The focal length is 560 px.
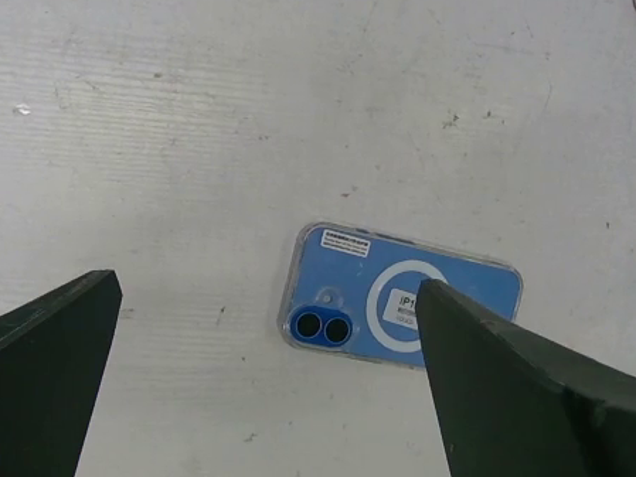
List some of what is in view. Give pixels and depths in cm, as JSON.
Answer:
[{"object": "blue phone", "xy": [401, 296], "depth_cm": 33.6}]

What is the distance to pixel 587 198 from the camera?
0.381 meters

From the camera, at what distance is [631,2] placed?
1.232 ft

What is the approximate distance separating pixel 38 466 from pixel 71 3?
249mm

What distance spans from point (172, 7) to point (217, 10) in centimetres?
2.4

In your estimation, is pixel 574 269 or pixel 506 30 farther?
pixel 574 269

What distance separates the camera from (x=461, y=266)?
346 mm

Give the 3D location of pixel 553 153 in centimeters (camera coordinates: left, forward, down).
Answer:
(-15.3, 36.9, -5.6)

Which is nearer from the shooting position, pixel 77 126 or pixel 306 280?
pixel 77 126

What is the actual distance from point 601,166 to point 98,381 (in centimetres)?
35.7

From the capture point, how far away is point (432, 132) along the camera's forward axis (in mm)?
342

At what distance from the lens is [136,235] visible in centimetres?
29.6

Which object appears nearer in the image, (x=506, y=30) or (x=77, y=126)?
(x=77, y=126)

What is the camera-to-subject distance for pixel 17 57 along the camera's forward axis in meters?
0.270

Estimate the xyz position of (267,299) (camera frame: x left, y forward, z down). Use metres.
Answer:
(0.030, 0.322, 0.035)

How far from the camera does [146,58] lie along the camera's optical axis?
0.947 feet

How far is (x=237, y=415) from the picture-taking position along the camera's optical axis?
0.324 metres

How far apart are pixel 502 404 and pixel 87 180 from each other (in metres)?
0.251
